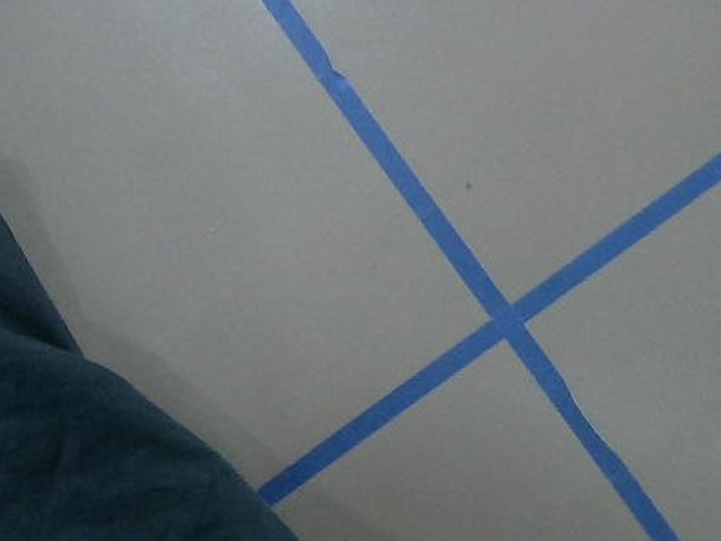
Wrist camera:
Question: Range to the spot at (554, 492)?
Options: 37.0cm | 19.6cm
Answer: 37.0cm

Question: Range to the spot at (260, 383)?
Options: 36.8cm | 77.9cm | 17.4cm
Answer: 36.8cm

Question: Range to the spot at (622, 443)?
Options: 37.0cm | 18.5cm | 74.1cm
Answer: 37.0cm

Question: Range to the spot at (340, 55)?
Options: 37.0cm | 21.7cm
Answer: 37.0cm

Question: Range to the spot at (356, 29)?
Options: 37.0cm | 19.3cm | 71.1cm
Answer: 37.0cm

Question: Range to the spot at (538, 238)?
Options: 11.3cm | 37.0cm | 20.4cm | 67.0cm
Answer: 37.0cm

